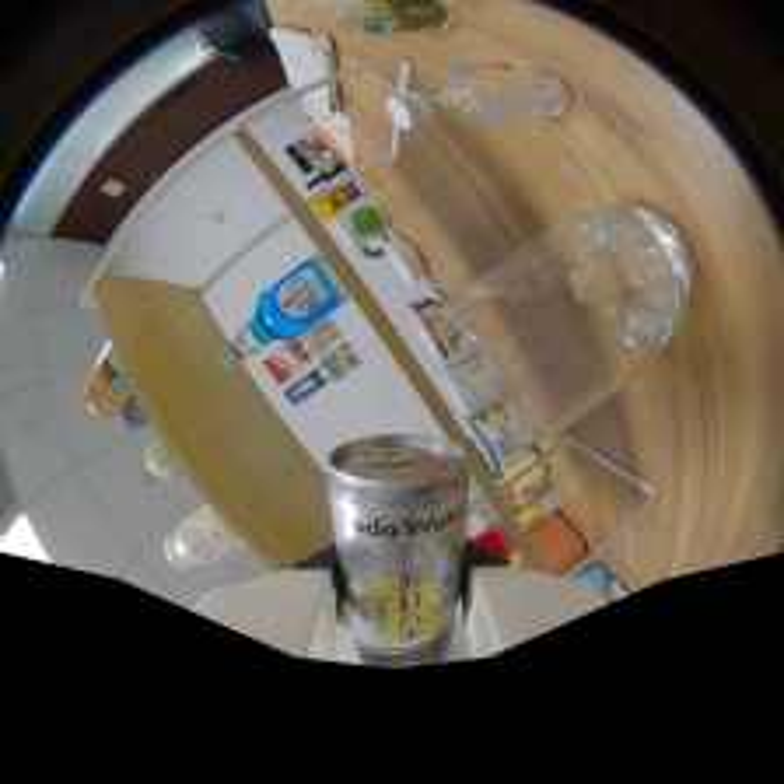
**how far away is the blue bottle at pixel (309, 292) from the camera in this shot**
approx. 17.3 centimetres

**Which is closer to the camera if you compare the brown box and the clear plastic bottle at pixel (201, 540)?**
the clear plastic bottle

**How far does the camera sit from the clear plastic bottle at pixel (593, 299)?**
approx. 7.5 centimetres

